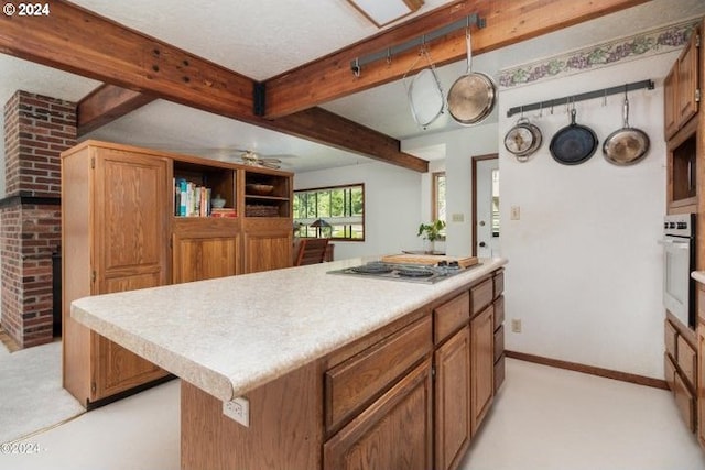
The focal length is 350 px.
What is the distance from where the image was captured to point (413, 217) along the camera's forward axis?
19.8ft

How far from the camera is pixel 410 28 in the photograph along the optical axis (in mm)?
2123

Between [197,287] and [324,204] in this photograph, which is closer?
[197,287]

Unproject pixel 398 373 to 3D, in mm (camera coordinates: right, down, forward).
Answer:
(138, 420, 1054)

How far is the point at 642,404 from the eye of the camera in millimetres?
2127

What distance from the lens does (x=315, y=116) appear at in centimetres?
353

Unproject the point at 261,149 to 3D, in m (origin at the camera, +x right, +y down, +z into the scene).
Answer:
(-1.41, -1.33, 5.39)

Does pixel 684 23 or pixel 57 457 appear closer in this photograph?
pixel 57 457

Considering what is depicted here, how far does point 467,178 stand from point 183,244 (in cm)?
338

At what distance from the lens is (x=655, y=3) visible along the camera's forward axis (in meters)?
2.00

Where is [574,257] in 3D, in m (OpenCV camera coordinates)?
(1.68, 0.17, 2.64)

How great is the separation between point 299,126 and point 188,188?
1.21 meters

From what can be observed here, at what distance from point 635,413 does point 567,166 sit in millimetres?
1671

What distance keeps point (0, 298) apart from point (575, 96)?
5803 millimetres

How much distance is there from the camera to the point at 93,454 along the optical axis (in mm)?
1722

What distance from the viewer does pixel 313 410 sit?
30.4 inches

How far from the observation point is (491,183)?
14.1 ft

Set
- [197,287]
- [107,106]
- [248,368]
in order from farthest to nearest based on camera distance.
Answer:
[107,106] → [197,287] → [248,368]

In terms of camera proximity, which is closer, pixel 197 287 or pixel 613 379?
pixel 197 287

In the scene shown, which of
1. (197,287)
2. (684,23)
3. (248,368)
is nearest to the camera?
(248,368)

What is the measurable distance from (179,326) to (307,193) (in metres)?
6.80

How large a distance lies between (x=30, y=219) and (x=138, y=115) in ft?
4.70

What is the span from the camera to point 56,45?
183 cm
